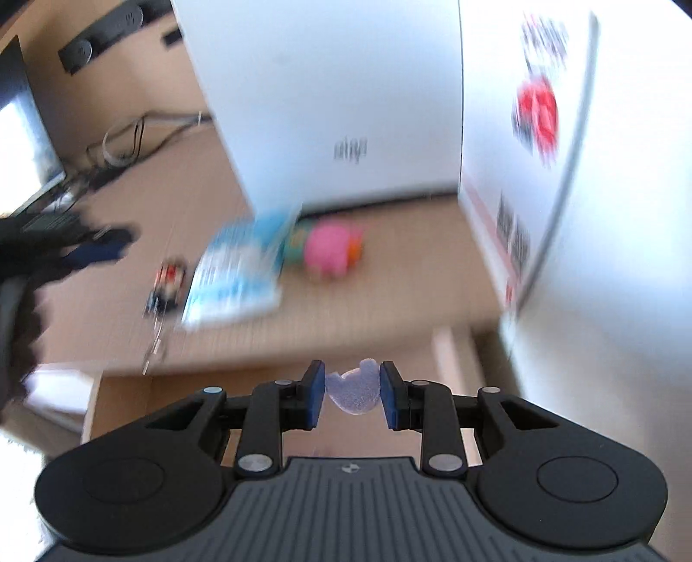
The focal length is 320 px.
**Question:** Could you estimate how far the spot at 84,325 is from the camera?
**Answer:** The distance between the lens and the spot at 84,325 is 13.8 inches.

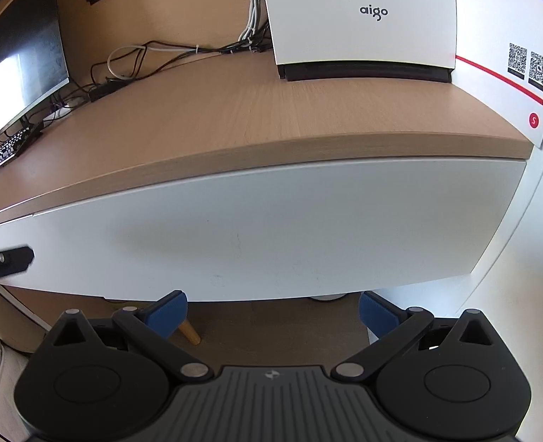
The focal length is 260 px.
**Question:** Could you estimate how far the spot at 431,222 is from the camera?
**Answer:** The distance between the lens and the spot at 431,222 is 7.4 inches.

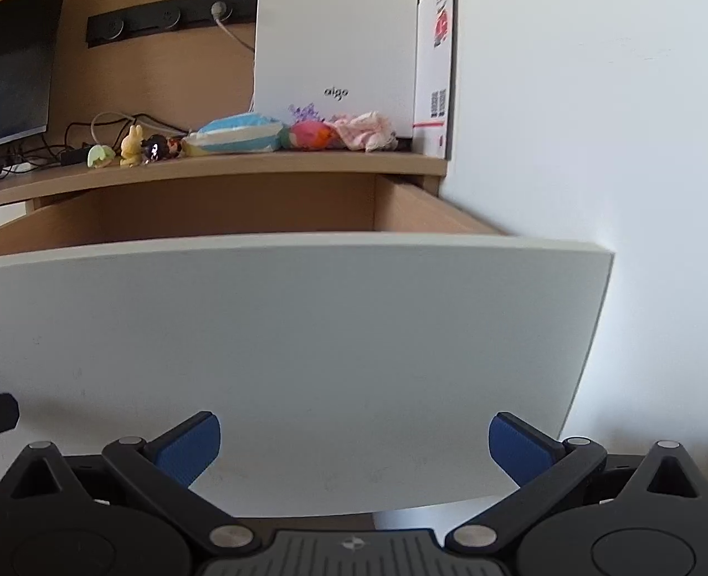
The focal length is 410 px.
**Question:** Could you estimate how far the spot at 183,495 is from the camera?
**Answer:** The distance between the lens and the spot at 183,495 is 2.5 inches.

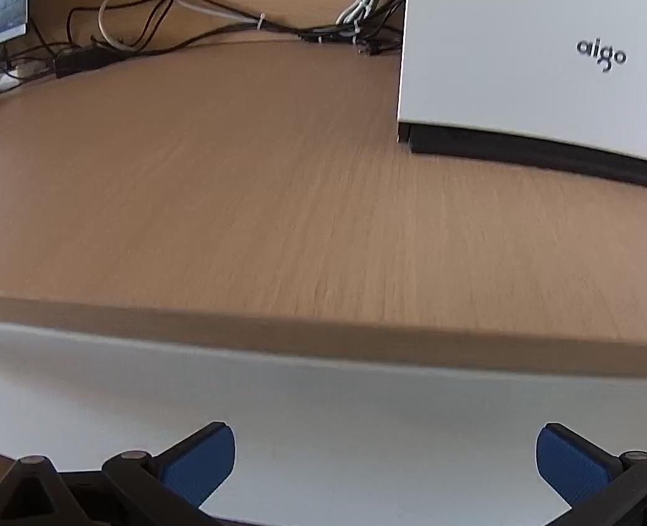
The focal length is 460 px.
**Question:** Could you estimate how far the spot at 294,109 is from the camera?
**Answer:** The distance between the lens and the spot at 294,109 is 13.1 inches.

